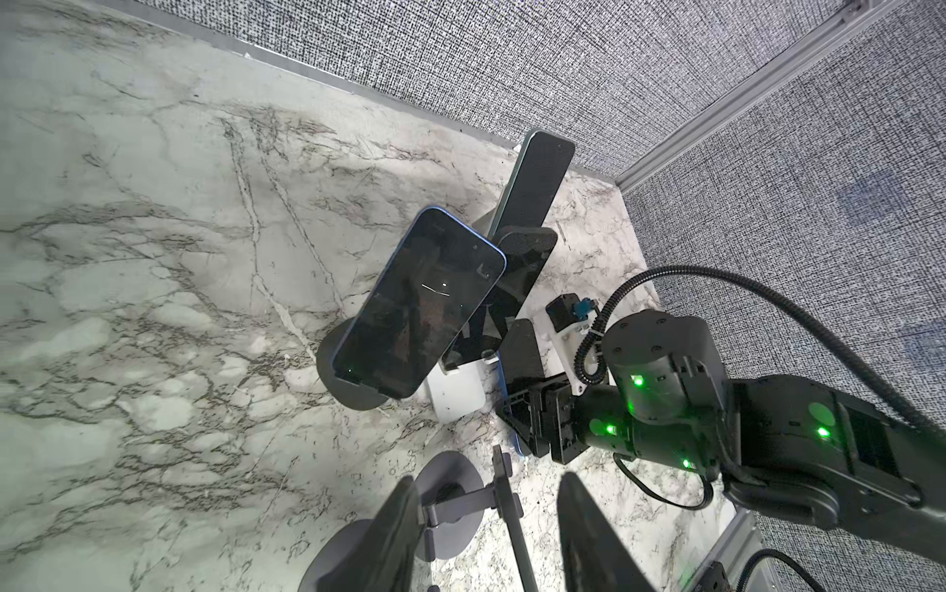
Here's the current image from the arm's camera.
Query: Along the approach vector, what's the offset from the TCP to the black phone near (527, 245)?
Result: 19.4 cm.
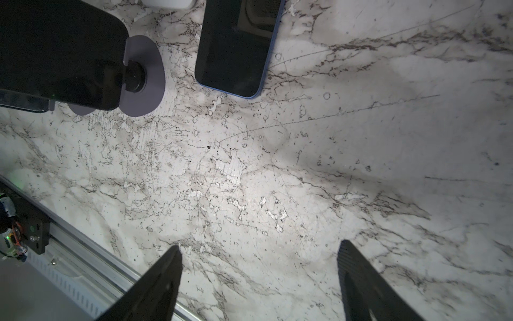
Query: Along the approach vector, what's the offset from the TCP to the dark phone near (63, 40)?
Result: 9.4 cm.
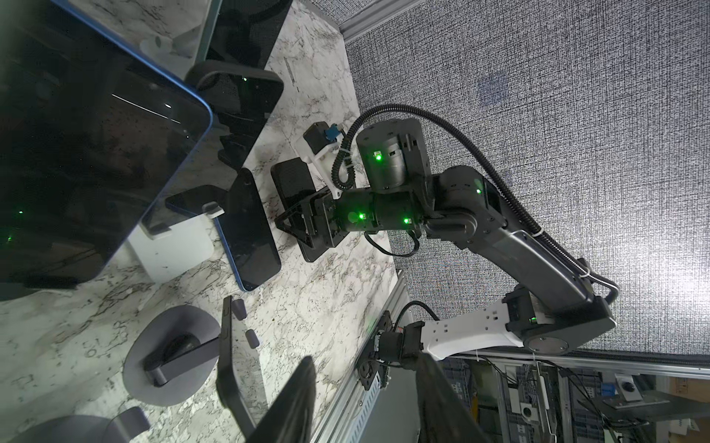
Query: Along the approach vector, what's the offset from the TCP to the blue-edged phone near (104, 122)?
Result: 6.0 cm.
